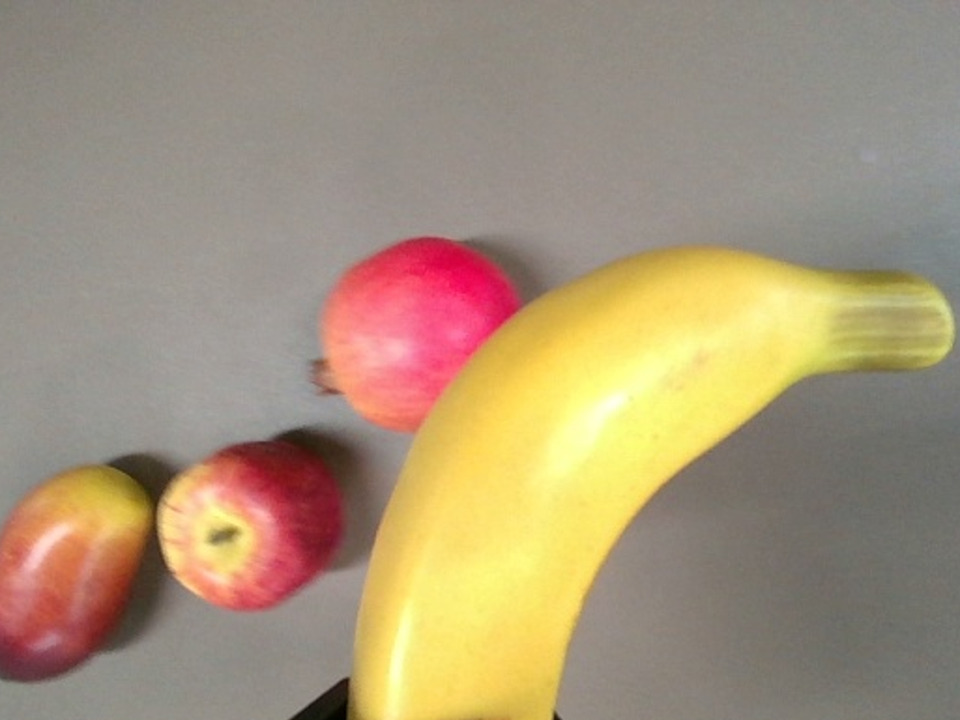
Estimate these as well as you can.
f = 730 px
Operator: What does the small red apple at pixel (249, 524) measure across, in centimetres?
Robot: Something like 8 cm.
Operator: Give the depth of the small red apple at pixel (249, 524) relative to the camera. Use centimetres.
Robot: The small red apple at pixel (249, 524) sits about 28 cm away.
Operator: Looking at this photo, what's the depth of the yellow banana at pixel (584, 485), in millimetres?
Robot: Somewhere near 106 mm.
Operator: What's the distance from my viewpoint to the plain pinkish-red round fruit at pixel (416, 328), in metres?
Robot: About 0.25 m from the camera.
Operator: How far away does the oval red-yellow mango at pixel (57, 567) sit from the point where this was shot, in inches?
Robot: Somewhere near 13 in.
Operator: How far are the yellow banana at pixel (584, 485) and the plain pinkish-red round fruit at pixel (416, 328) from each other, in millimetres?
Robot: About 155 mm, straight-line.
